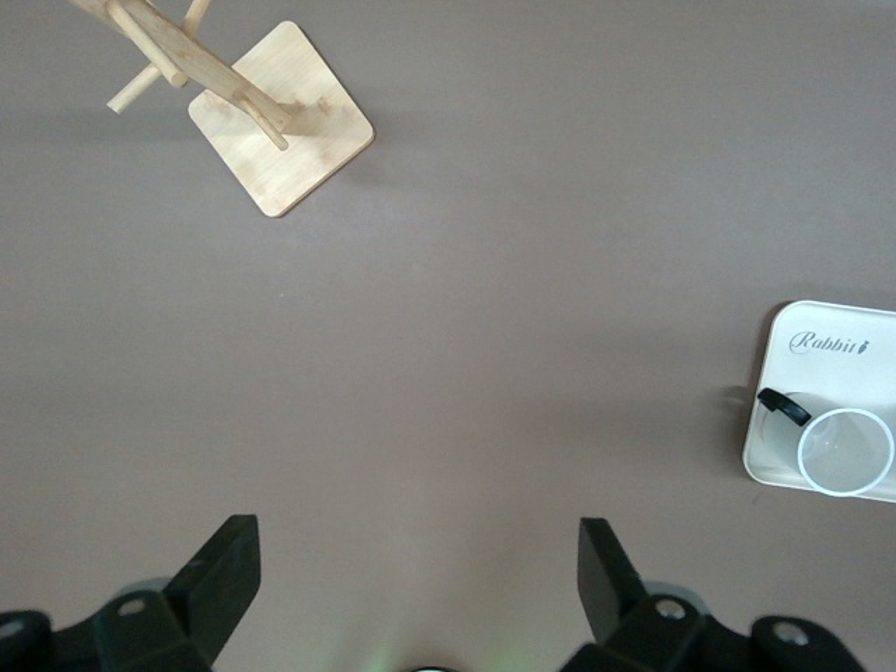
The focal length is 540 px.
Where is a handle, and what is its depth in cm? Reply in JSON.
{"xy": [770, 398], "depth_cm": 60.5}
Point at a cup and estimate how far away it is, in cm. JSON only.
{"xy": [837, 447], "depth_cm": 62.8}
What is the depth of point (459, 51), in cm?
60.5
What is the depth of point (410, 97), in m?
0.62
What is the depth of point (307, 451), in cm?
68.2
